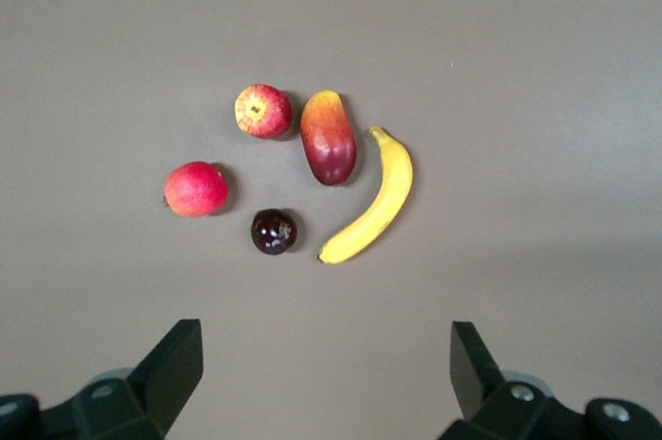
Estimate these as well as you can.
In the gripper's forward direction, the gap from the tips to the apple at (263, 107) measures 0.372 m.
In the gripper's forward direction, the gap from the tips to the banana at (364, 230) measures 0.365 m.
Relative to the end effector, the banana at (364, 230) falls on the right.
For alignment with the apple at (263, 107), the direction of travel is left.
